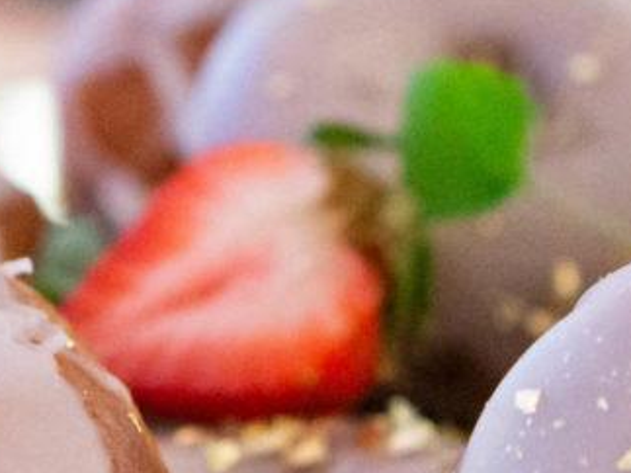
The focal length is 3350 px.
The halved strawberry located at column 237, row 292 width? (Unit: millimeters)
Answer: 27 millimeters.
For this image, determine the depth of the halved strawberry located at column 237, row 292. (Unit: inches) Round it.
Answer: 14 inches.
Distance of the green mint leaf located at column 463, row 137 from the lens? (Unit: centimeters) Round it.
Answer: 34 centimeters.
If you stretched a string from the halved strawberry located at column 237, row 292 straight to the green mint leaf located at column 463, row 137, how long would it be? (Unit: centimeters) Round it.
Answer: 3 centimeters.
